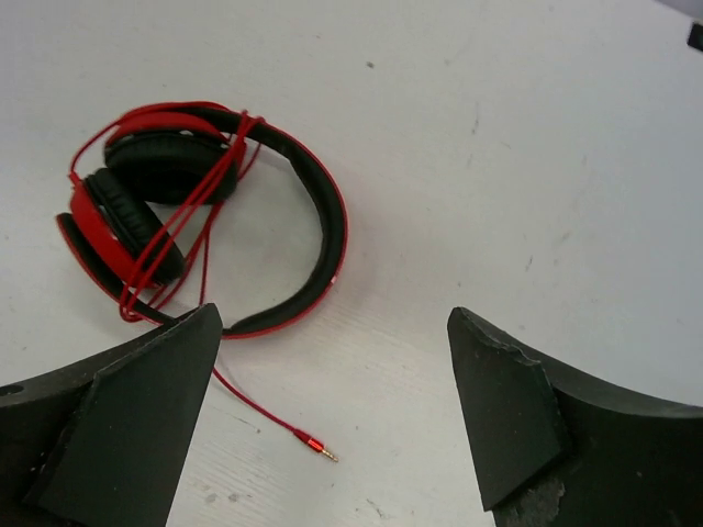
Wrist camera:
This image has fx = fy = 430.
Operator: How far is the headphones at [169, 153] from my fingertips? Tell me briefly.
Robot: The headphones at [169, 153] is located 19.1 centimeters from the end effector's fingertips.
